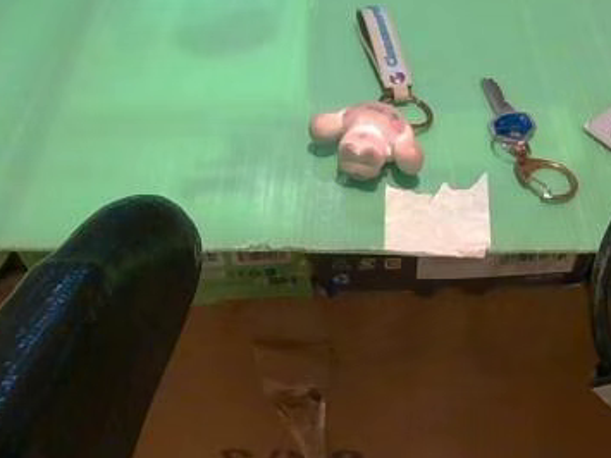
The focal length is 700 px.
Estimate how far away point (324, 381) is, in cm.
42.1
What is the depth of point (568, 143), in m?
0.33
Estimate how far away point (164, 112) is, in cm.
35.4
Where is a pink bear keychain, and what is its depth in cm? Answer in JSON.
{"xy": [374, 135], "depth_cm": 30.6}
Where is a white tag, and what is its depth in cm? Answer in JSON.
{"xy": [382, 47], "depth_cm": 37.1}
